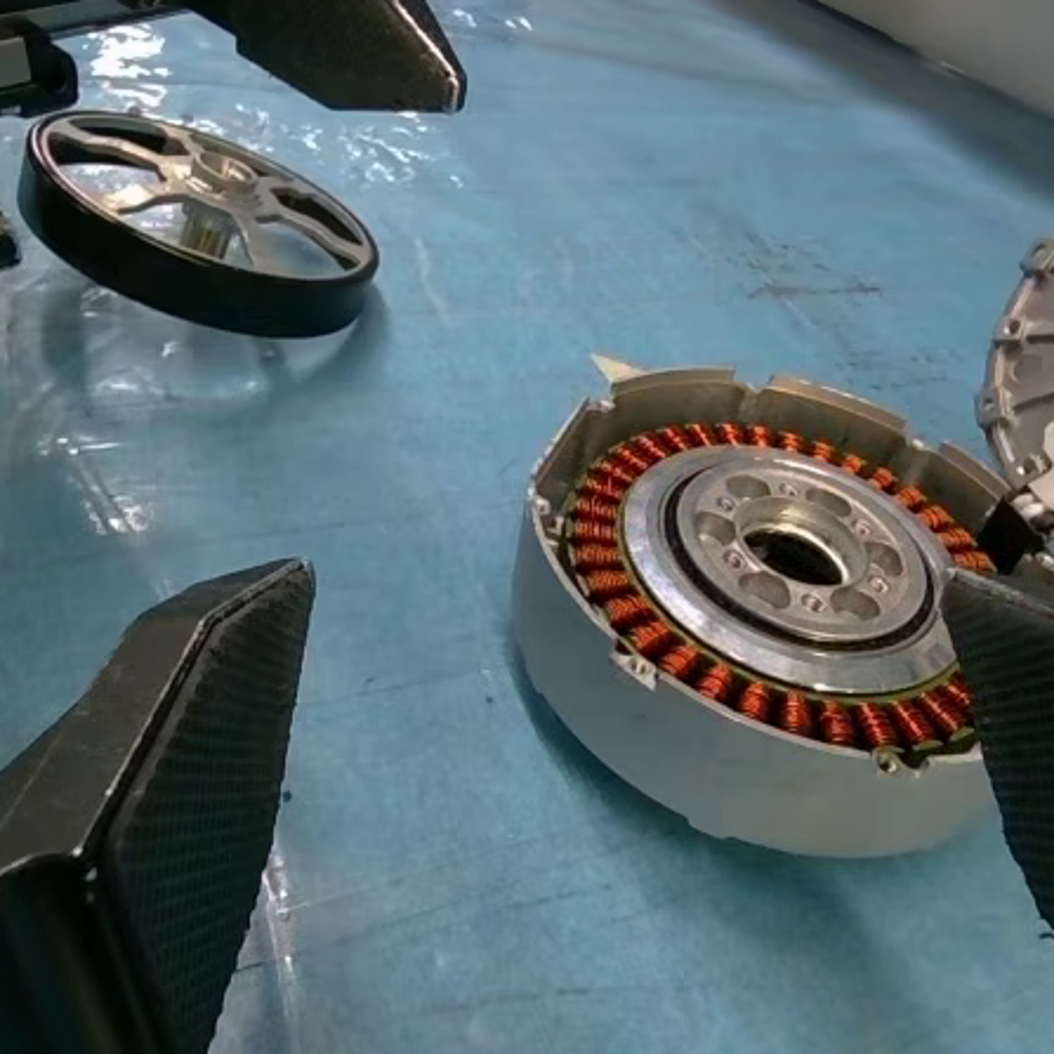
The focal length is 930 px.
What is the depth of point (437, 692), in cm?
15.5
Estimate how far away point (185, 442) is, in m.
0.192
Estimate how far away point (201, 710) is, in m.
0.071
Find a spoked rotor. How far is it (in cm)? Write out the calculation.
Location: (203, 215)
Edge pixels: (22, 165), (369, 287)
Apparent size = √((369 - 22)² + (287 - 165)²) = 368 px
Real size ≈ 7.9 cm
Distance = focal length · real size / apparent size = 930 · 7.9 / 368 = 20.0 cm
